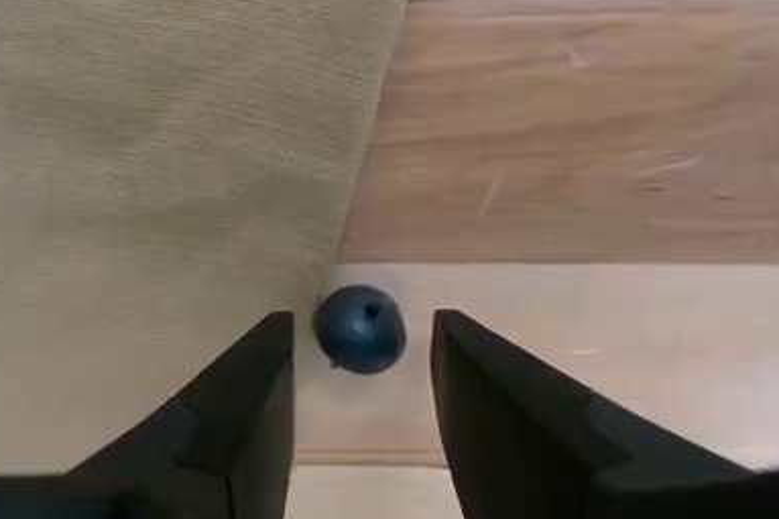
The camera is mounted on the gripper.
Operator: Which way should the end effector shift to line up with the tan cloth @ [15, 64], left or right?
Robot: left
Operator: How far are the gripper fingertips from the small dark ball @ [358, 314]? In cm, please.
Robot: 0.5 centimeters
